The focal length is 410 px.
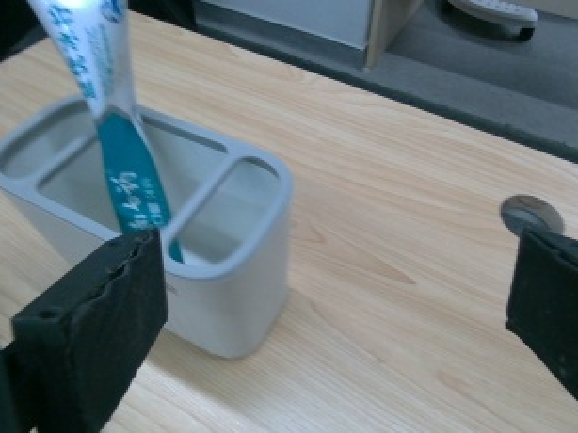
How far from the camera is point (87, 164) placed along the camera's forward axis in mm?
224

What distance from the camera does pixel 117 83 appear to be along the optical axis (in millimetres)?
192

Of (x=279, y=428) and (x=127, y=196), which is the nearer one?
(x=127, y=196)

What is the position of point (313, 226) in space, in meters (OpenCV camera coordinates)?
(0.019, 0.008, 0.318)

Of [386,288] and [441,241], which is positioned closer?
[386,288]

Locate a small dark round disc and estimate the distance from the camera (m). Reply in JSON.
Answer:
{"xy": [531, 213], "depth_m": 0.325}

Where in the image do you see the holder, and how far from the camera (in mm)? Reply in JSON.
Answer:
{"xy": [215, 268], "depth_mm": 166}

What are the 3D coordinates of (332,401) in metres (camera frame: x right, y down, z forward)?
(0.026, 0.110, 0.240)

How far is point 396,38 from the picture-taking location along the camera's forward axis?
1570 millimetres

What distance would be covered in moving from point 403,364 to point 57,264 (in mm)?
250

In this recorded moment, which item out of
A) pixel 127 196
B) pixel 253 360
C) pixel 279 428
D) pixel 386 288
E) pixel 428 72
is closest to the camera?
pixel 127 196

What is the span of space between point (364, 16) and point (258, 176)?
1309mm

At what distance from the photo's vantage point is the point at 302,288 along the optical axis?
0.28 m

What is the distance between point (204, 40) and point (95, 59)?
1.083 feet

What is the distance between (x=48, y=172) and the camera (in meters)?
0.20

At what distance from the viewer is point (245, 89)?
16.73 inches

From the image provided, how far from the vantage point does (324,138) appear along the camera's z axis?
0.38 m

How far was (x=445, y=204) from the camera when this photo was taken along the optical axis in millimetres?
330

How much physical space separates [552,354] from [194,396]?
212 millimetres
